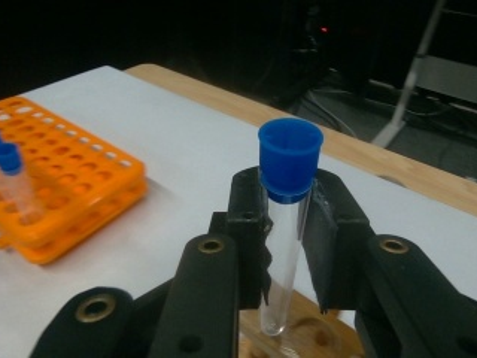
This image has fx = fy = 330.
which way must the orange tube rack at [88, 182] travel sideways to end up centred in the photo?
Answer:
Right.
So to get the blue-capped test tube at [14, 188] to the blue cap at [289, 136], are we moving it closer to the camera or farther from the camera?
Answer:
Closer.
If the robot picked up the blue cap at [289, 136], would it need to carry it left or right to reach the blue-capped test tube?
Answer:
Left.
Please say whether the blue cap at [289, 136] is narrow enough for gripper fingers that open to 3 centimeters. True or false?
Answer:
True.
With respect to the orange tube rack at [88, 182], where is the blue cap at [289, 136] in depth from the camera: closer or farther?
Answer:
Closer.
